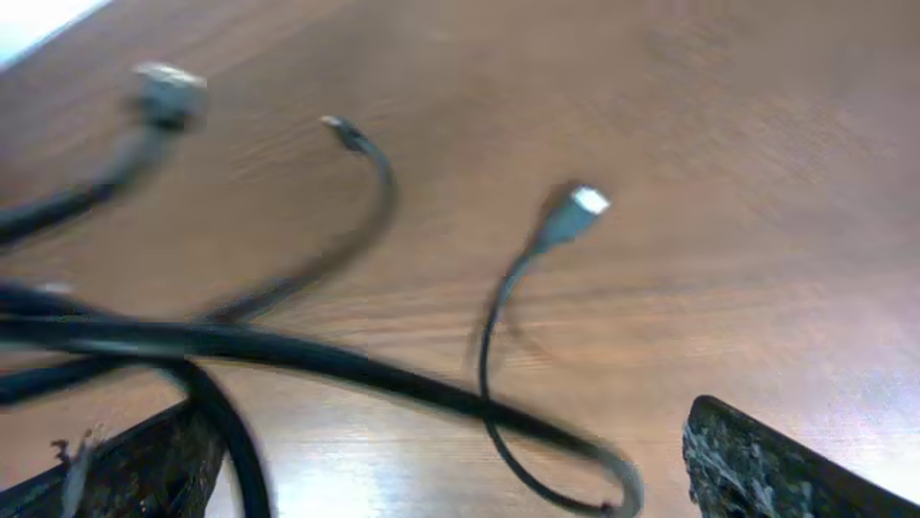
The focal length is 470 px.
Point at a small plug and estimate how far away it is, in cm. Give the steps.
Pixel: (572, 215)
Opposite edges: (536, 251), (597, 190)
Size in pixels = √((597 − 536)² + (251 − 190)²) = 86 px
Real size ≈ 5.4 cm
Depth = focal length × real size / size in pixels = 470 × 5.4 / 86 = 29.5 cm
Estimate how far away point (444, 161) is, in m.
0.335
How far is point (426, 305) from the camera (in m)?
0.335
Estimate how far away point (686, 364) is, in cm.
26.5
